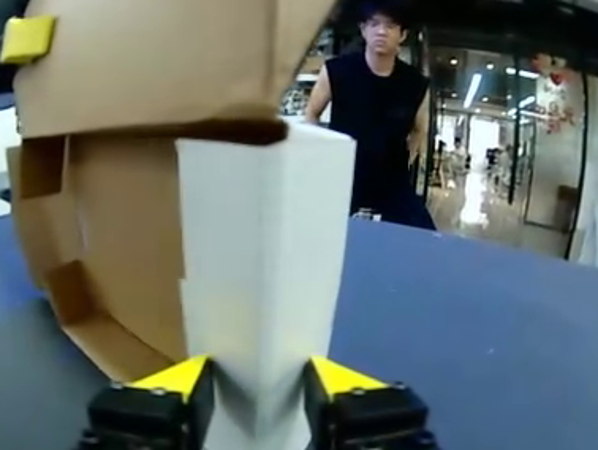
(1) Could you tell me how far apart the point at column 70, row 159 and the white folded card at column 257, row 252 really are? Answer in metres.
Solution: 0.188 m
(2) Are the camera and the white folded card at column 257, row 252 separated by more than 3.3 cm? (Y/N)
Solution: Y
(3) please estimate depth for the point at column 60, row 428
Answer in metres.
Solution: 0.115 m
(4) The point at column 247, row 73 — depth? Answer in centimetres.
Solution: 6.1 cm
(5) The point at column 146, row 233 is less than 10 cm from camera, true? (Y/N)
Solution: N
